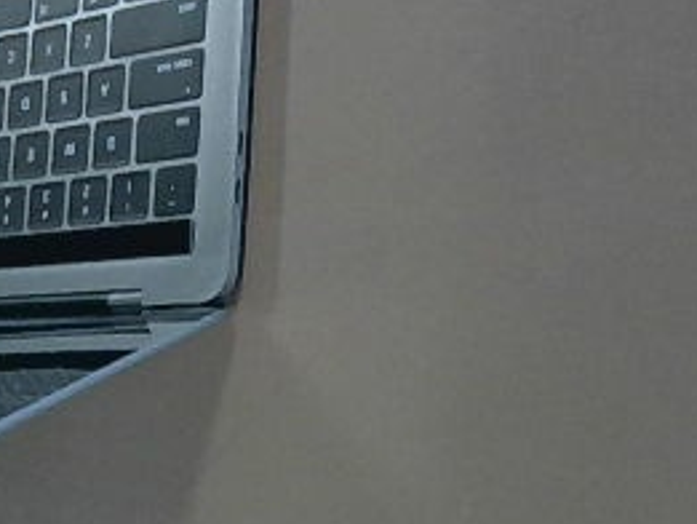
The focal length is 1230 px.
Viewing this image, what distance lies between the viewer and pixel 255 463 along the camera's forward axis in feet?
1.20

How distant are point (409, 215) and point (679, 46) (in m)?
0.09

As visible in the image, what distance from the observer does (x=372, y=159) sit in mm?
359

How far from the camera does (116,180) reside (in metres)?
0.40

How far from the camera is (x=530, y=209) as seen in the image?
12.96 inches

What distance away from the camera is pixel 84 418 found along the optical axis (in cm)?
40.4

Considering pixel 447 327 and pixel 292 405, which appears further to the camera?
pixel 292 405

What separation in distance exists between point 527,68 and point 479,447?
0.337 feet

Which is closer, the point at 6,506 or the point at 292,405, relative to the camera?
the point at 292,405

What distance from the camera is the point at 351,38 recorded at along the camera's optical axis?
14.58 inches

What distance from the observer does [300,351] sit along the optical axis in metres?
0.36

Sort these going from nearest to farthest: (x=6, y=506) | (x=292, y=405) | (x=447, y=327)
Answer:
(x=447, y=327) < (x=292, y=405) < (x=6, y=506)

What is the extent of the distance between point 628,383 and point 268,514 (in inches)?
4.54

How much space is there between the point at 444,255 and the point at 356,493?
0.232ft

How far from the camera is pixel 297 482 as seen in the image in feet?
1.17

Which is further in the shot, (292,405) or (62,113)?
(62,113)

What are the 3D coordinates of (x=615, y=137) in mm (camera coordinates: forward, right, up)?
(319, 68, 32)

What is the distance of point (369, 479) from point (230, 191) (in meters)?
0.10

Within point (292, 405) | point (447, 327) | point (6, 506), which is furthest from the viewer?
point (6, 506)

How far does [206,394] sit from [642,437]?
5.45 inches

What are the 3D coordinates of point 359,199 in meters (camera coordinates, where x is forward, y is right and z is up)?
(0.360, 0.003, 0.018)

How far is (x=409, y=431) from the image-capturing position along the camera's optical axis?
0.34 m

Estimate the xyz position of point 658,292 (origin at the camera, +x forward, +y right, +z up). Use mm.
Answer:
(306, 77, -8)
